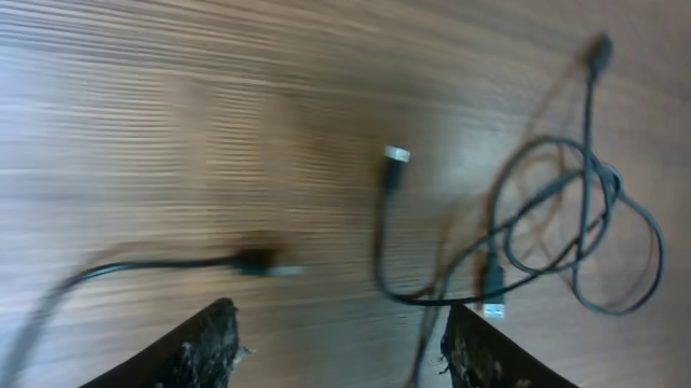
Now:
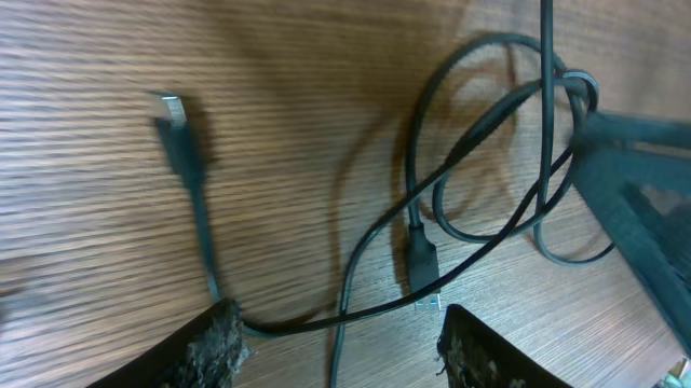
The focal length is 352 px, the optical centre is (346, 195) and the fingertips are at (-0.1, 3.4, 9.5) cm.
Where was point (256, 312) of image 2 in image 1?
[392, 291]
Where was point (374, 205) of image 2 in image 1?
[467, 237]
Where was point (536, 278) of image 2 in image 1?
[573, 318]
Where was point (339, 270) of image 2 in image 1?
[440, 275]
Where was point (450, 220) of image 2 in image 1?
[514, 253]
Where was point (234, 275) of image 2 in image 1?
[387, 265]
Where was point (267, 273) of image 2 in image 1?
[402, 267]
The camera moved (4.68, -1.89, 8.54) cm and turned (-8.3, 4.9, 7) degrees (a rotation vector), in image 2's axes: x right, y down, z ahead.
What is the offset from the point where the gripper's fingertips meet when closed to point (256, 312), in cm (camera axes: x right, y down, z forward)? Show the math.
Same point in image 1: (392, 291)
Lens distortion: small
With the camera's turn undone = (392, 291) rotated by (8.3, -4.9, -7) degrees = (369, 233)
Parallax in x = 369 − 256 = 113 px
Pixels from centre = 369 − 346 = 23 px
Depth = (focal length × move right − pixels from centre × move ahead) ÷ parallax = (352 × 4.68 − 23 × 8.54) ÷ 113 = (1647.36 − 196.42) ÷ 113 = 1450.94 ÷ 113 = 12.8 cm
Right of the camera = (x − centre x) × depth ÷ focal length = (256 − 346) × 12.8 ÷ 352 = -3.3 cm
Down from the camera = (y − centre y) × depth ÷ focal length = (312 − 195) × 12.8 ÷ 352 = 4.3 cm
Offset = (right, down, depth) − fingertips = (-3.3, 4.3, 12.8) − (-0.1, 3.4, 9.5) = (-3.2, 0.9, 3.3) cm
Would closing now pinch that exact spot? no
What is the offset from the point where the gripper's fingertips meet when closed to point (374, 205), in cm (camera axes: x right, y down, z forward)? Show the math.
Same point in image 1: (467, 237)
Lens distortion: small
With the camera's turn undone = (467, 237) rotated by (8.3, -4.9, -7) degrees = (435, 173)
Parallax in x = 435 − 374 = 61 px
Pixels from centre = 435 − 346 = 89 px
Depth = (focal length × move right − pixels from centre × move ahead) ÷ parallax = (352 × 4.68 − 89 × 8.54) ÷ 61 = (1647.36 − 760.06) ÷ 61 = 887.3 ÷ 61 = 14.5 cm
Right of the camera = (x − centre x) × depth ÷ focal length = (374 − 346) × 14.5 ÷ 352 = 1.2 cm
Down from the camera = (y − centre y) × depth ÷ focal length = (205 − 195) × 14.5 ÷ 352 = 0.4 cm
Offset = (right, down, depth) − fingertips = (1.2, 0.4, 14.5) − (-0.1, 3.4, 9.5) = (1.3, -3.0, 5.0) cm
Would closing now pinch that exact spot? no
